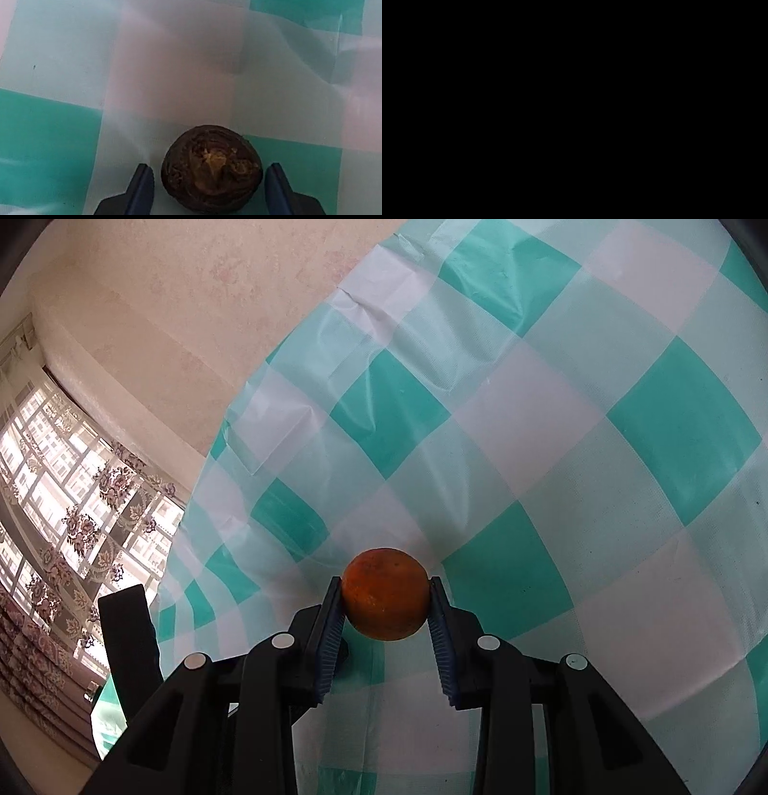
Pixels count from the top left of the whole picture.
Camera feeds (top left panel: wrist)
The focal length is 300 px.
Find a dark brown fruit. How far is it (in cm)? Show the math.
Position in the image: (212, 182)
Opposite edges: (173, 143), (250, 198)
Size in the image = √((250 - 173)² + (198 - 143)²) = 95 px
Physical size ≈ 3.7 cm
Distance = focal length · physical size / size in the image = 300 · 3.7 / 95 = 11.7 cm
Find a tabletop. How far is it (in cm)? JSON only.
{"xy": [66, 22], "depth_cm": 12.2}
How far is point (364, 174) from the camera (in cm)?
13.1
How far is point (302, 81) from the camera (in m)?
0.135
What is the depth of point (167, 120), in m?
0.131
